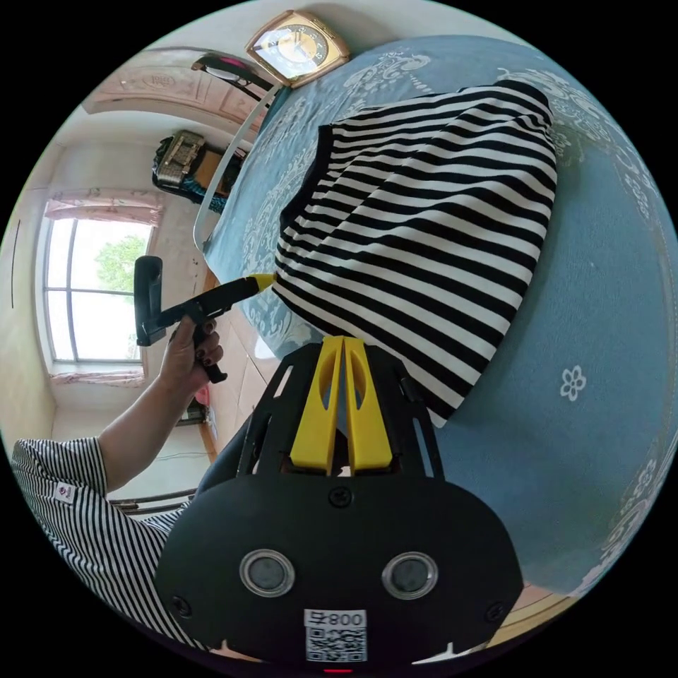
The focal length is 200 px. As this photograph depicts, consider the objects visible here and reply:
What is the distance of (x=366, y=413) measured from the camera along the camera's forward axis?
0.075 metres

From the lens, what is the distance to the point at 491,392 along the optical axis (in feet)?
0.410

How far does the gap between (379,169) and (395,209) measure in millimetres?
67

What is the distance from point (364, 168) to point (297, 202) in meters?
0.099

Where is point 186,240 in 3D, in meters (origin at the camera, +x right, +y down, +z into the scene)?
(-2.222, -1.473, 2.096)

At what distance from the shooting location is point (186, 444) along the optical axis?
2.656 metres

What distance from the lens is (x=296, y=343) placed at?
0.267m

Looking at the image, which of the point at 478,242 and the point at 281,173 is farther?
the point at 281,173

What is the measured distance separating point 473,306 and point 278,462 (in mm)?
156

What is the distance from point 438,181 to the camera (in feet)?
0.460

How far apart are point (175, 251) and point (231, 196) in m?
2.527

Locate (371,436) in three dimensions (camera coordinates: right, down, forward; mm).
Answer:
(11, 34, 67)

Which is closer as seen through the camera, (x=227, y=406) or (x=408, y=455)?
(x=408, y=455)

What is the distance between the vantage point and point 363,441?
0.214 ft

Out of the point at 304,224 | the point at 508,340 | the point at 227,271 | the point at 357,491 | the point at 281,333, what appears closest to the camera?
the point at 357,491

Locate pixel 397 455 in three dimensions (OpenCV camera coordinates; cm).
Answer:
(1.9, 3.9, 6.1)

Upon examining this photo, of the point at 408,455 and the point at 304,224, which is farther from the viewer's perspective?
the point at 304,224

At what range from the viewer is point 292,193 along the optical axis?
317 millimetres

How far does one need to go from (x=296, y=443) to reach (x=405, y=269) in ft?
0.511

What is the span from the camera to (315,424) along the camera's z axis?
0.070 m

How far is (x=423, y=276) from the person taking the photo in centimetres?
15.2

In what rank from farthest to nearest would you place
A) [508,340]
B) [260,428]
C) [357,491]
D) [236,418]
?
[236,418], [508,340], [260,428], [357,491]

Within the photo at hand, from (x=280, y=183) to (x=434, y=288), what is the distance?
17.39 inches
